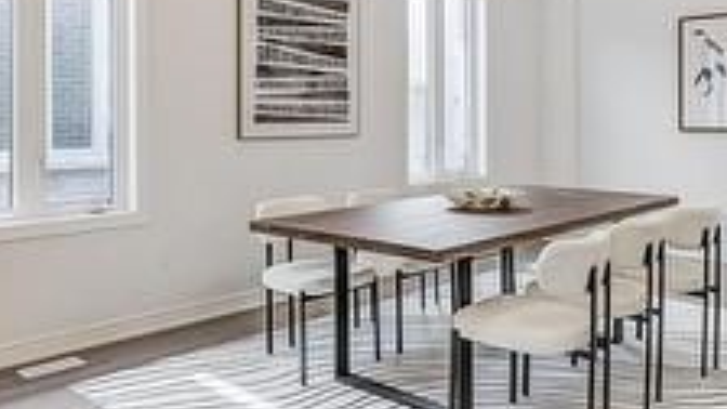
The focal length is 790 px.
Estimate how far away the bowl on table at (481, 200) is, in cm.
365.8
